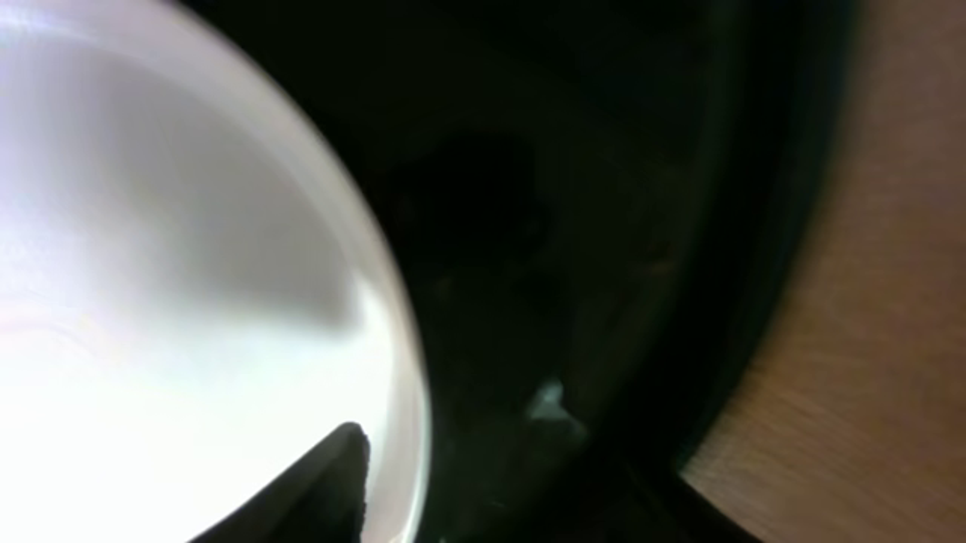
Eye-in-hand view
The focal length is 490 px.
1. Quick check: fingertips to the round white shallow plate at (206, 323), along the approach axis, how far?
1.2 inches
2. need to line the fingers up with the round white shallow plate at (206, 323), which way, left or right?
left
